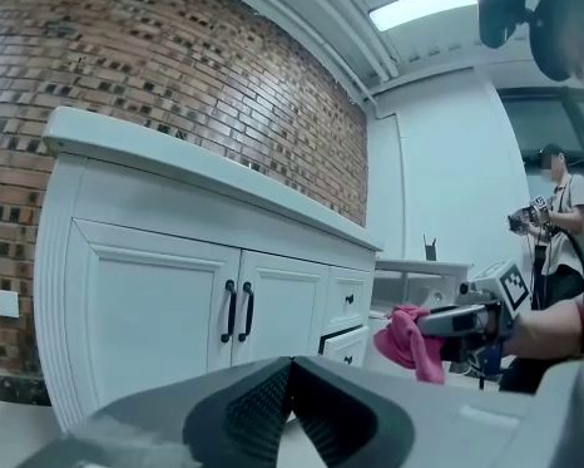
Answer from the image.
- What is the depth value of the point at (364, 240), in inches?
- About 25.3 inches.
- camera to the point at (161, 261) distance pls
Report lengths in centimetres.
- About 26.1 centimetres.
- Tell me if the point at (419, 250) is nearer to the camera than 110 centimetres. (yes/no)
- No.
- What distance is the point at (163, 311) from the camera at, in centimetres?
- About 25.5 centimetres.
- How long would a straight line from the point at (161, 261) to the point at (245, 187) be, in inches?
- About 7.4 inches.
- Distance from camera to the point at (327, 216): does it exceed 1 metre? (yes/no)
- No.
